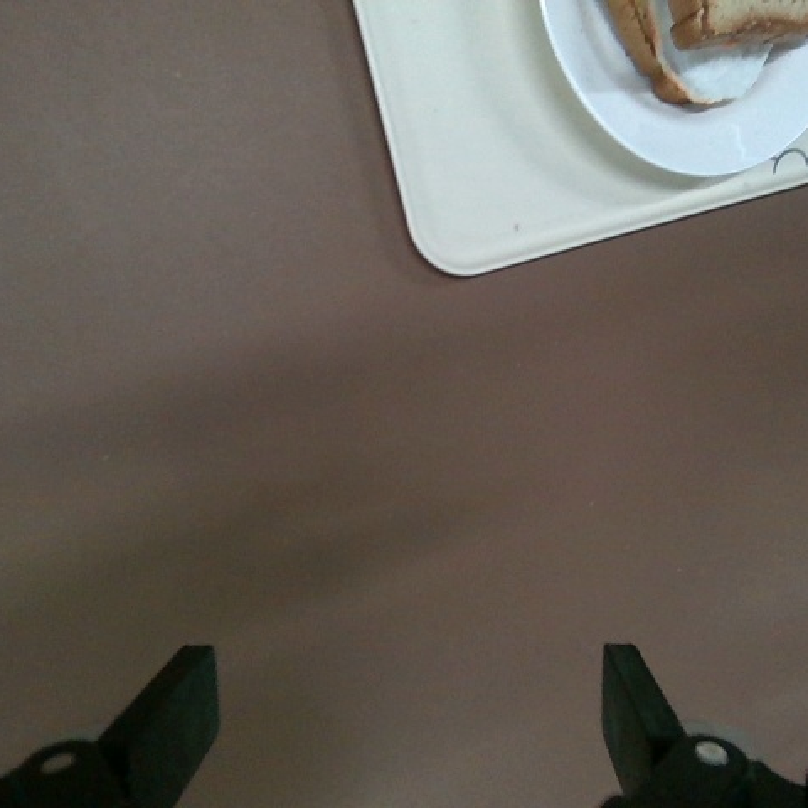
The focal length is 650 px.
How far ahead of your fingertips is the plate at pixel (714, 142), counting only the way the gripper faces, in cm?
The approach-axis offset between the TCP and the plate at pixel (714, 142) is 27.0 cm.
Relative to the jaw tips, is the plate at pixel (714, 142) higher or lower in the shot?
The plate at pixel (714, 142) is higher in the shot.
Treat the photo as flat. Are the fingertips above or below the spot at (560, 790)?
The fingertips appear above the spot at (560, 790) in the photo.
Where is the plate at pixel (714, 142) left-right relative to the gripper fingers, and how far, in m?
Measured left/right from the fingertips, the plate at pixel (714, 142) sits 0.177 m to the right.
